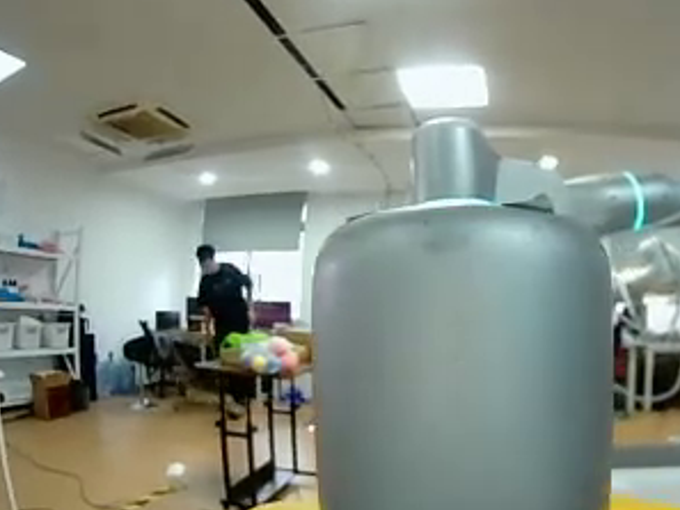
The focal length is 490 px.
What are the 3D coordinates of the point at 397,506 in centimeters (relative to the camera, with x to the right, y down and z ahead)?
(0.7, 3.6, 6.4)

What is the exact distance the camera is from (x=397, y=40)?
2.774m

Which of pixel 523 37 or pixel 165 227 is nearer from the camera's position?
pixel 523 37

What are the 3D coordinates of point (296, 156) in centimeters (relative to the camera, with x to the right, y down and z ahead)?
(-45.9, -96.8, 476.9)

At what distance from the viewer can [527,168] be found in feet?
1.918

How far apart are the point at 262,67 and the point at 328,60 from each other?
0.471m

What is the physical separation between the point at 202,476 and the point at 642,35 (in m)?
3.739

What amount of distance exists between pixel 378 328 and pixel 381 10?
2.775m

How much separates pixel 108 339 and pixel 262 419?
2.305 metres

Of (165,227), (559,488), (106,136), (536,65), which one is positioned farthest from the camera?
(165,227)

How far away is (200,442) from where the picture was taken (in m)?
3.427

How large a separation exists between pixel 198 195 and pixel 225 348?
390.7 cm

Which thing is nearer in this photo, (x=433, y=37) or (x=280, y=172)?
(x=433, y=37)

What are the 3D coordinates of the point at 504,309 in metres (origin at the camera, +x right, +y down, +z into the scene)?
(0.022, 0.008, 0.063)

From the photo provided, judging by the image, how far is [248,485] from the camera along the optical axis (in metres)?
2.294

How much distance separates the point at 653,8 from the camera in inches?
76.77

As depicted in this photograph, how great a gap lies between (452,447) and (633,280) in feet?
5.436

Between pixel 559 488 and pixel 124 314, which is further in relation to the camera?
pixel 124 314

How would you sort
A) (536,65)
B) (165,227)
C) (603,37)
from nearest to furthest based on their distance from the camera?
(603,37) < (536,65) < (165,227)

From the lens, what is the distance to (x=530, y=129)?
3.789 metres

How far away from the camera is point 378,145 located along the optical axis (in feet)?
14.679

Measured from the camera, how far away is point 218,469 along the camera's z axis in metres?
2.844

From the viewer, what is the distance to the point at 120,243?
203.90 inches
